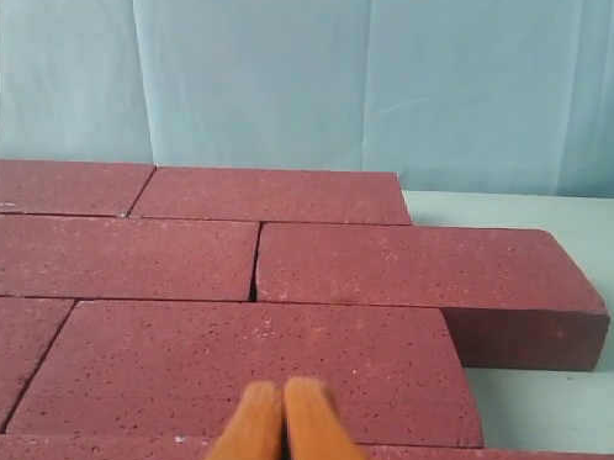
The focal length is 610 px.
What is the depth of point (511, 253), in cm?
46.3
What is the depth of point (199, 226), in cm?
49.5
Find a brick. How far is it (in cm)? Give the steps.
Pixel: (519, 305)
Edge pixels: (257, 290), (602, 301)
Apparent size = √((602 − 257)² + (301 − 290)²) = 345 px
Actual size ≈ 23.1 cm
Depth = focal length × actual size / apparent size = 610 × 23.1 / 345 = 40.8 cm
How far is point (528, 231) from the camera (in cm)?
49.3
